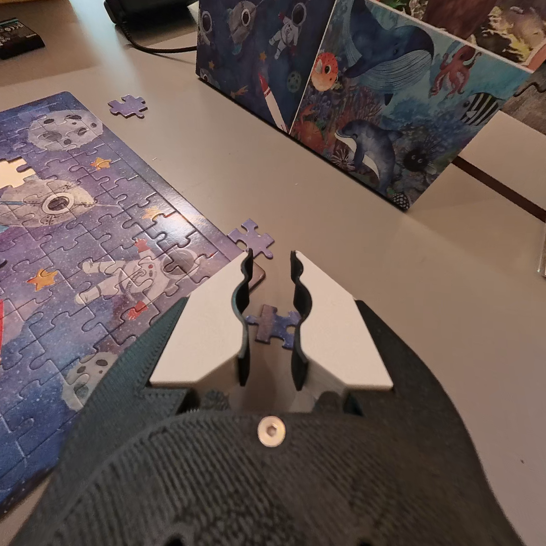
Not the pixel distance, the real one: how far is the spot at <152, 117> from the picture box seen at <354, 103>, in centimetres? Somewhere around 20.8 centimetres.
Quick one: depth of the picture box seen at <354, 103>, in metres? 0.209 metres.
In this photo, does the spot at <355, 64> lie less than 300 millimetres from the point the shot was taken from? Yes
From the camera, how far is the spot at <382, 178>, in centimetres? I'd estimate 22.5 centimetres.
